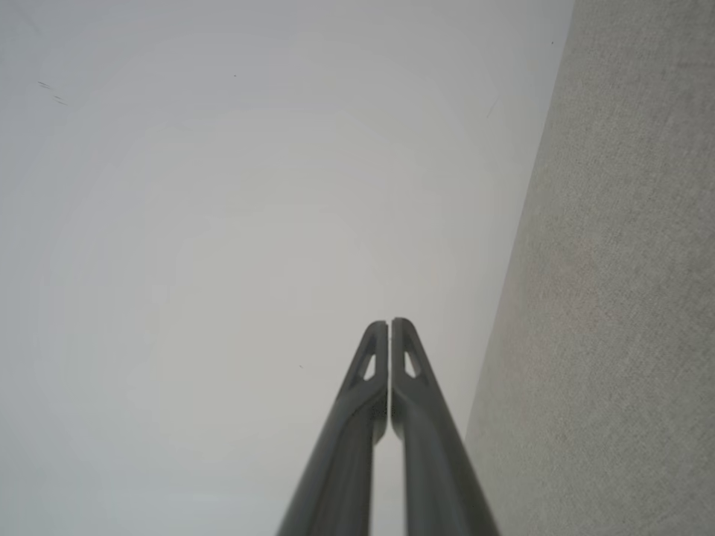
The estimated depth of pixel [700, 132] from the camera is 5.9 inches.
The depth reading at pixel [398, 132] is 18.6 inches.
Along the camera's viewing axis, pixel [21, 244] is 21.2 inches out.
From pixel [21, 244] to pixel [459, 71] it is 25.4 inches.
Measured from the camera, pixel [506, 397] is 15.4 inches away.
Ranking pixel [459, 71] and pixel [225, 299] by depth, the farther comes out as pixel [225, 299].
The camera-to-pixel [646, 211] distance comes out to 7.2 inches.
